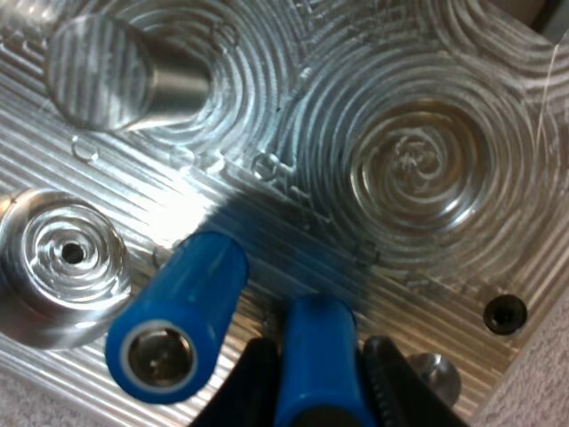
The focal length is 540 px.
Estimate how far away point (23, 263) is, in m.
0.135
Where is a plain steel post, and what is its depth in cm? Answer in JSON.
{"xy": [116, 72], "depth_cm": 8.0}
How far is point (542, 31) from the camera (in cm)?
12.0
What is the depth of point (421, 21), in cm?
11.9
